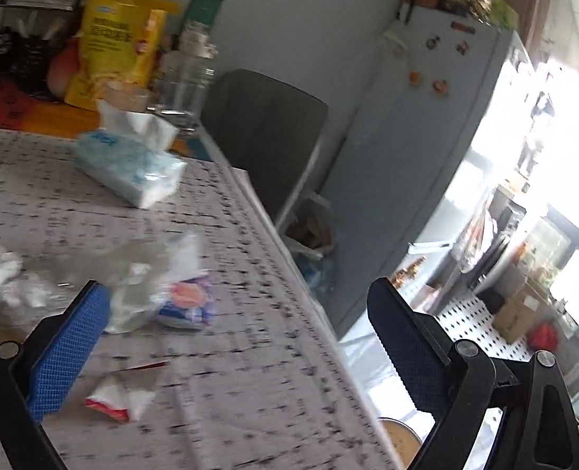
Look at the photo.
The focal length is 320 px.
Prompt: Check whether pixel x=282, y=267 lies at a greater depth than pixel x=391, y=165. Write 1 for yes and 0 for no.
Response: 0

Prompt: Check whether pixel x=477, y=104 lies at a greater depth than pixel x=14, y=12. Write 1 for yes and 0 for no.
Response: 1

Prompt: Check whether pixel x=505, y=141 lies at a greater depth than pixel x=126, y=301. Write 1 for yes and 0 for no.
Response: 1

